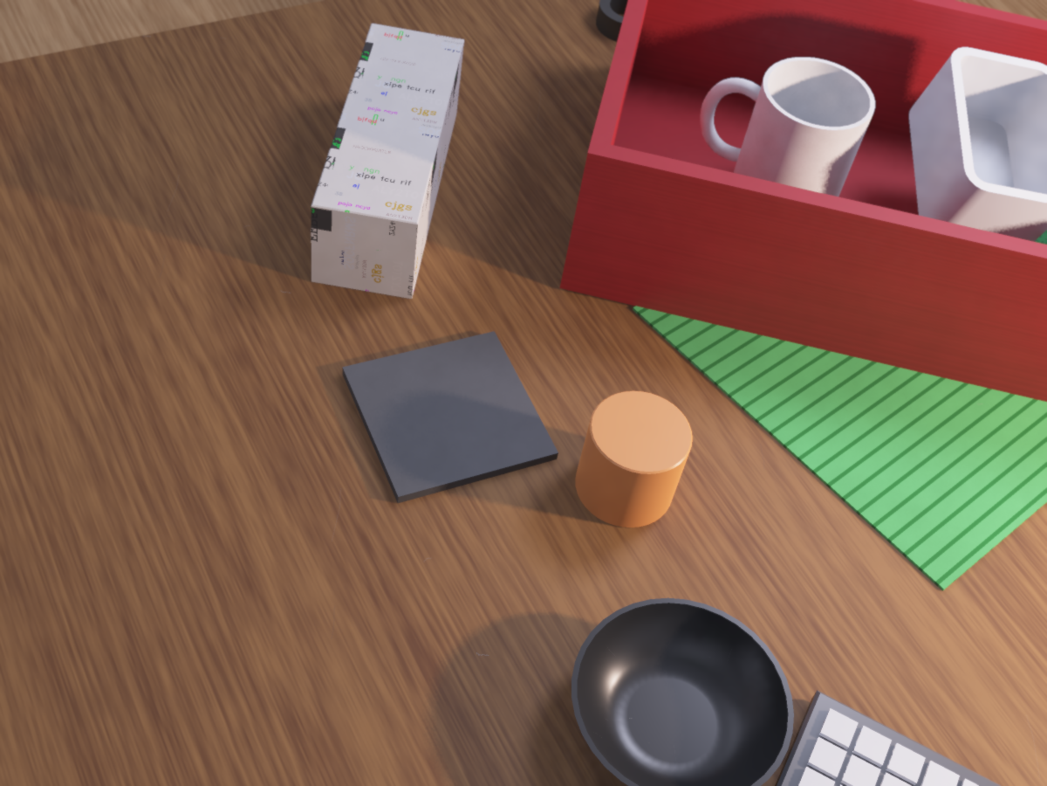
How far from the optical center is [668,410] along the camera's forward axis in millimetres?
771

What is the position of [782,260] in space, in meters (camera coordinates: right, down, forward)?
(0.165, -0.084, 0.840)

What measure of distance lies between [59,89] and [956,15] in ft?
2.156

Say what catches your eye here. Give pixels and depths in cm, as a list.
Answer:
- cylinder (632, 458): 74.5 cm
- bin (995, 142): 95.4 cm

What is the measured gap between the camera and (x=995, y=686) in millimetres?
746

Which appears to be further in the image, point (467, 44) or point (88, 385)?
point (467, 44)

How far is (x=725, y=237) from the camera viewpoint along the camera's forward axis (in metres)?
0.835

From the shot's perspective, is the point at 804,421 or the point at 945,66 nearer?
the point at 804,421

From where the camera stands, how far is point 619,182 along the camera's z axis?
2.687 feet

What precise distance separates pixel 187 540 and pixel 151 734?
11.6 centimetres

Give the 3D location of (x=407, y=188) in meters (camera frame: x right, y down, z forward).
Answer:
(-0.075, -0.131, 0.844)

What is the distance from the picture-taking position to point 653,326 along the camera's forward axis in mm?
887

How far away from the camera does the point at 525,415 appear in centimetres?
81.9

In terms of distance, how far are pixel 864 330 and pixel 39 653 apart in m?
0.541

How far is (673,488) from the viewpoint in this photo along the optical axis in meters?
0.771

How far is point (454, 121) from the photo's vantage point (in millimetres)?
992

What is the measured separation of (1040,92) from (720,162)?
0.229 m

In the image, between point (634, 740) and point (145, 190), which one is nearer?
point (634, 740)
